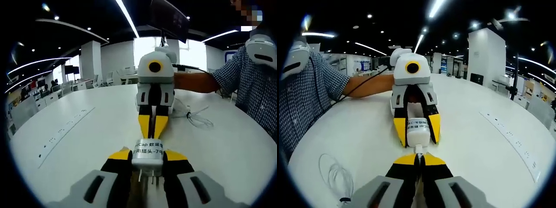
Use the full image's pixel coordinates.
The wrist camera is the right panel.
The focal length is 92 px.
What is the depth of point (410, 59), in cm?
16.2
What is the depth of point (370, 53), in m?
5.035
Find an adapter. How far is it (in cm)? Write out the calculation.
Location: (417, 131)
Opposite edges: (407, 133), (429, 132)
Size in pixels = √((429 - 407)² + (133 - 132)²) = 22 px
Actual size ≈ 3.3 cm
Distance from the camera = focal length · actual size / size in pixels = 92 · 3.3 / 22 = 13.8 cm
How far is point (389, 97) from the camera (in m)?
0.357
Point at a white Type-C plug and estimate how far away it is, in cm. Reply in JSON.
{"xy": [418, 150], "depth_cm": 12.9}
